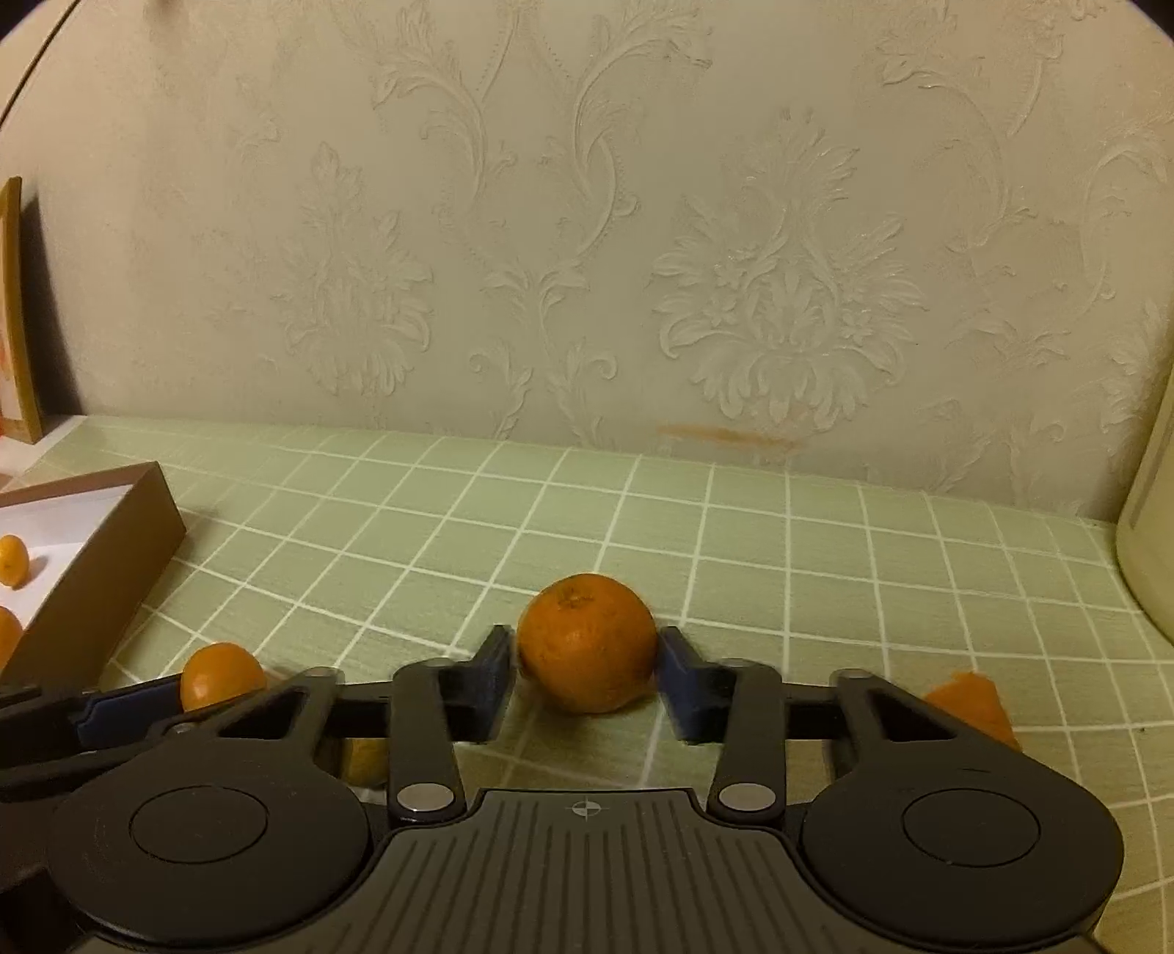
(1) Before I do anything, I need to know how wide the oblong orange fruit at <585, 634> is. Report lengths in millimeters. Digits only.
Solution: 35
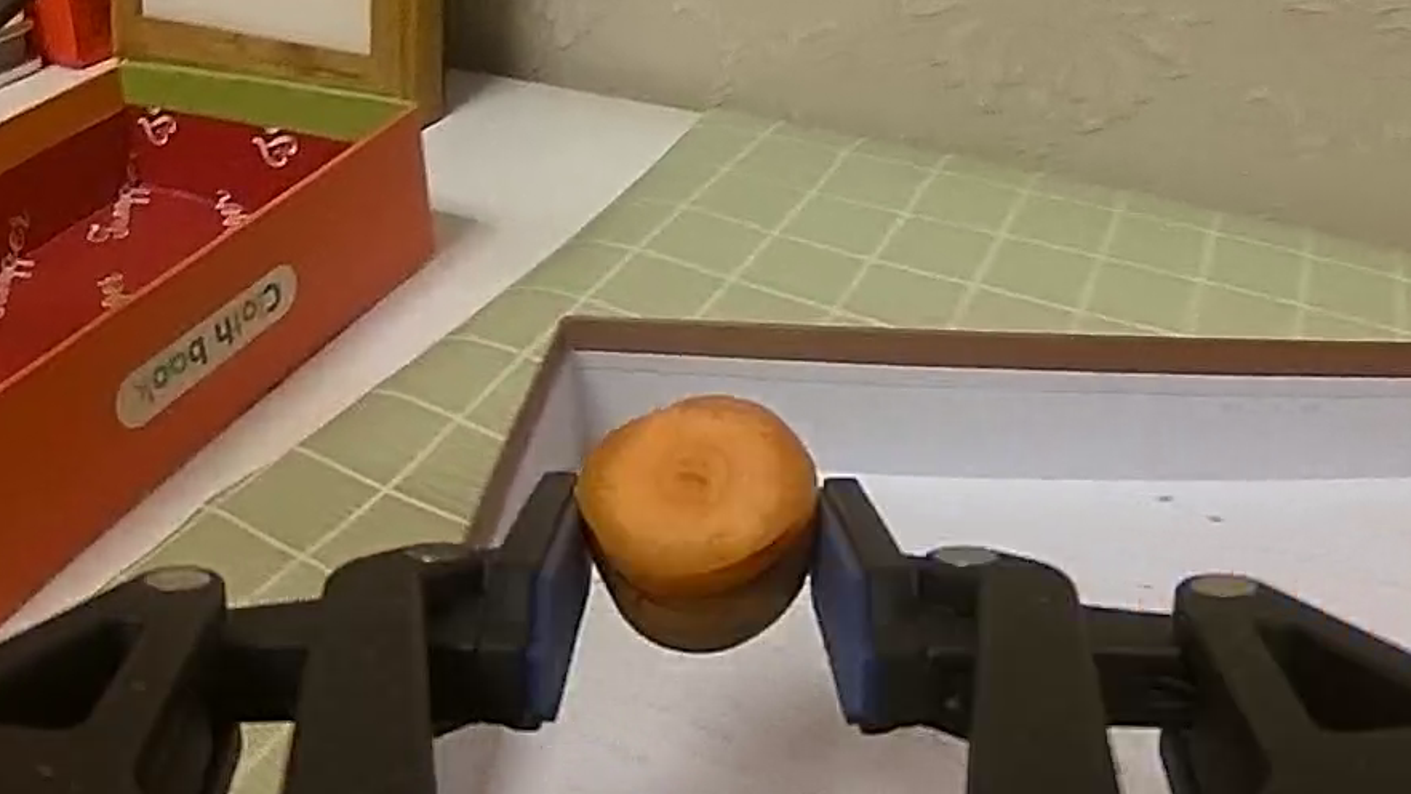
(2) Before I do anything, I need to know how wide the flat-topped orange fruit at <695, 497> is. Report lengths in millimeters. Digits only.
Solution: 28
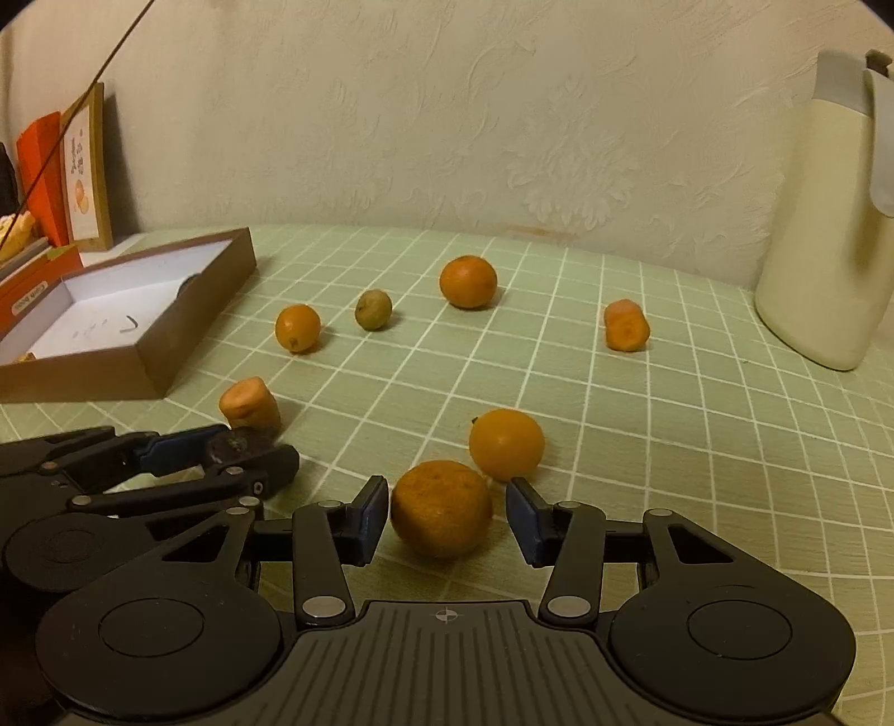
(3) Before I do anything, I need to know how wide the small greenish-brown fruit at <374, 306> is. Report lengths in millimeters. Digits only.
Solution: 25
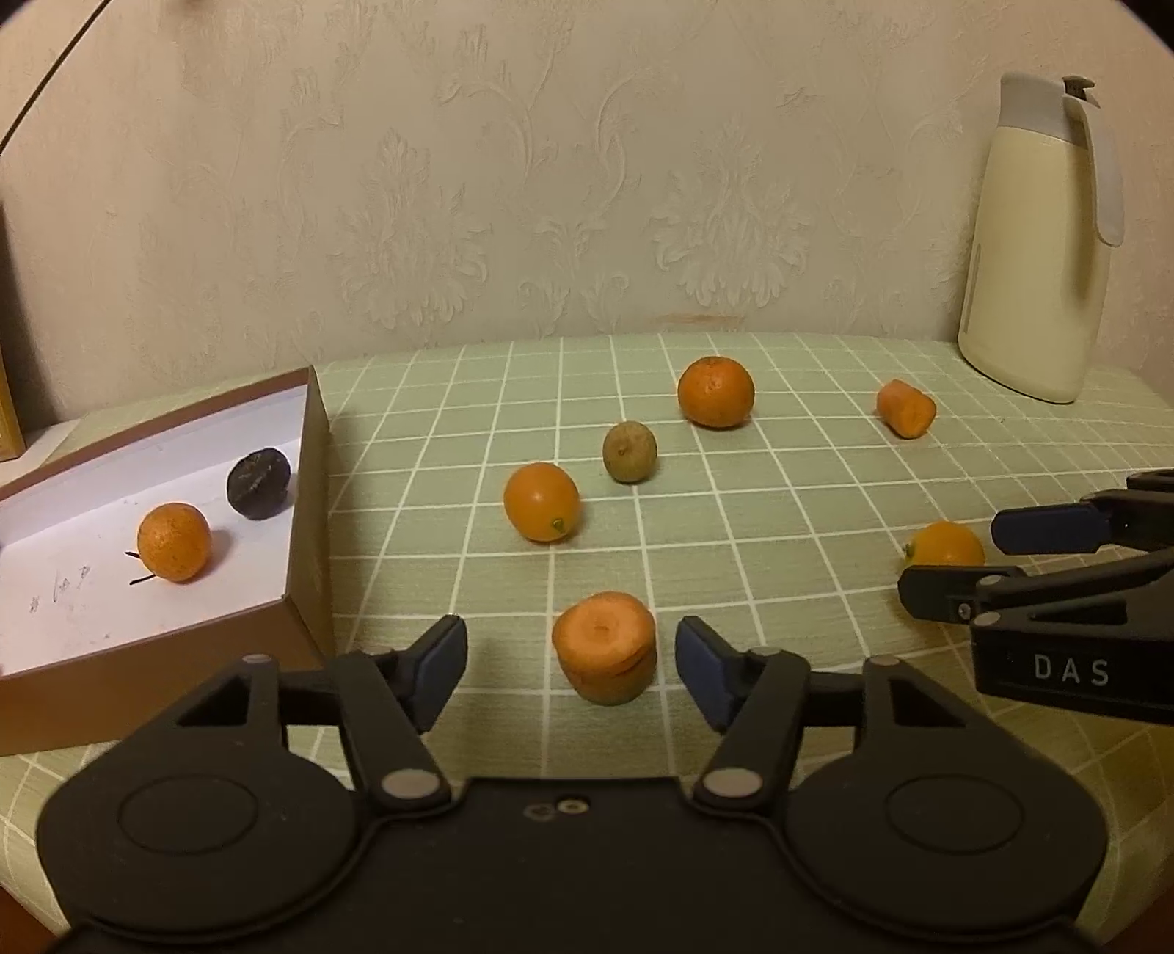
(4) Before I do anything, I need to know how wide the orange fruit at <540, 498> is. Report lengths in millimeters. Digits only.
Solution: 31
